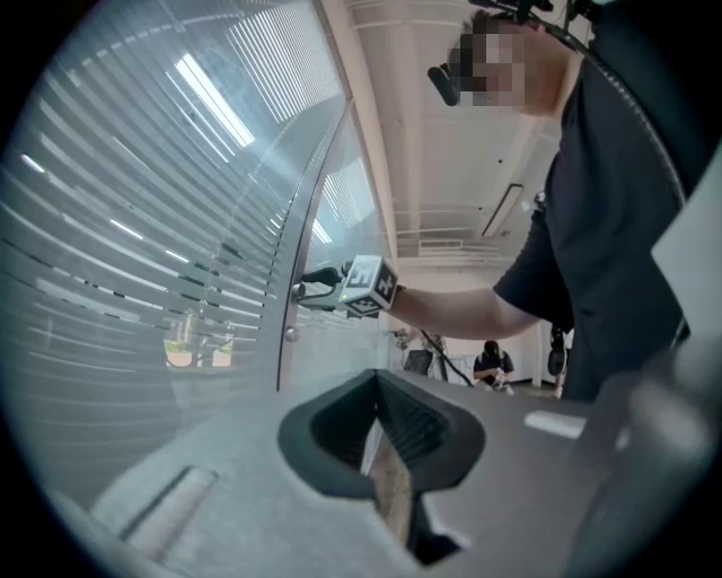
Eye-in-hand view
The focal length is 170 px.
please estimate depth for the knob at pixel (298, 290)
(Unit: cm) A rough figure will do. 35 cm
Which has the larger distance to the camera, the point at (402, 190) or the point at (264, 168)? the point at (402, 190)
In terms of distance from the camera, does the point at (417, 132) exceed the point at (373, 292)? yep
